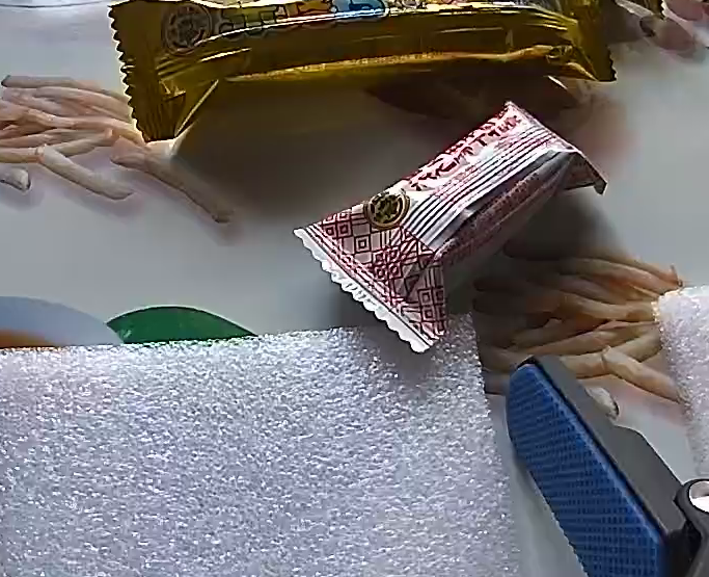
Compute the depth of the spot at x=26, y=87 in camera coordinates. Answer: Its depth is about 5.8 inches.
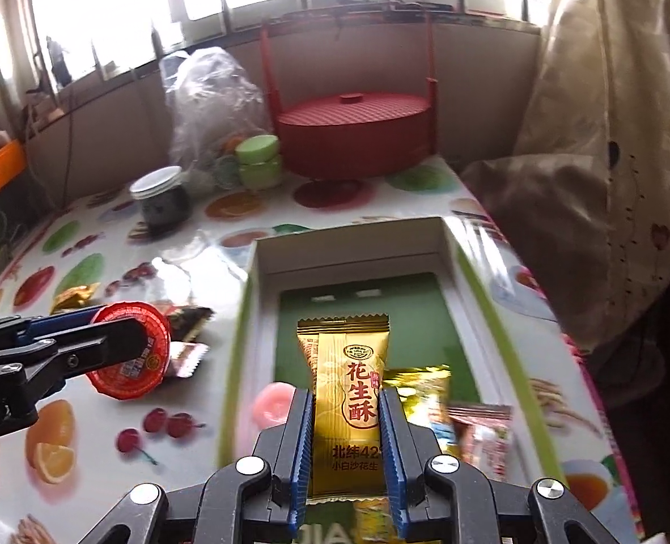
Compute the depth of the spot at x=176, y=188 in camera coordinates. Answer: Its depth is about 15.2 inches.
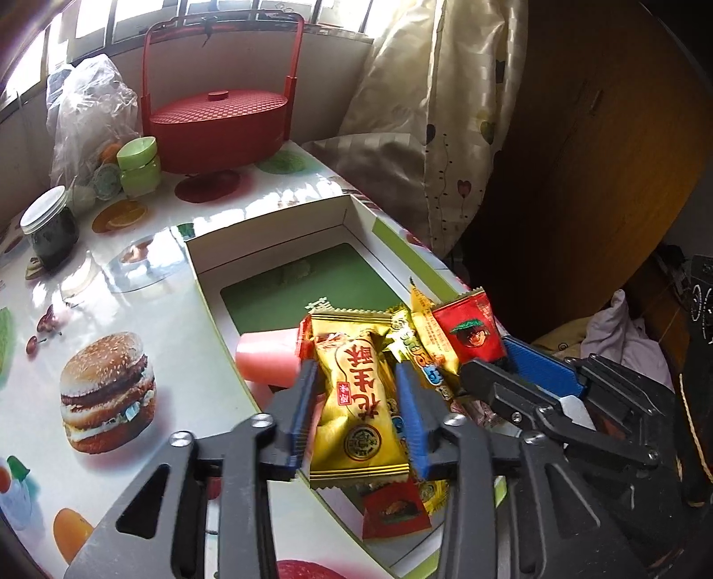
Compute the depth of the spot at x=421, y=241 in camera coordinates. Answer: Its depth is about 21.7 inches.
